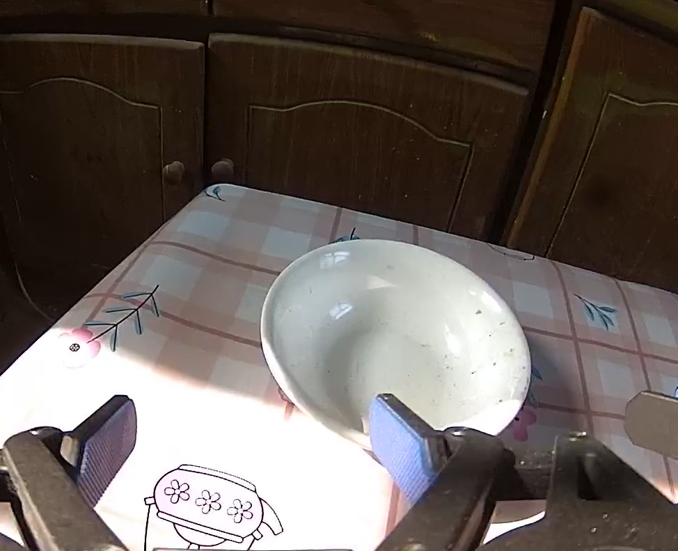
### Compare pixel column 496, row 204 with pixel column 193, row 518: which one is closer to the camera?
pixel column 193, row 518

### Pixel column 551, row 420: more than 10cm from the lens or not?
yes

### Is pixel column 603, row 23 or is pixel column 168, row 86 the farther one from the camera?
pixel column 168, row 86

### what is distance of pixel column 397, row 445 to the camera
12.0cm

### what is distance of pixel column 283, row 472 to the camera
26.4cm

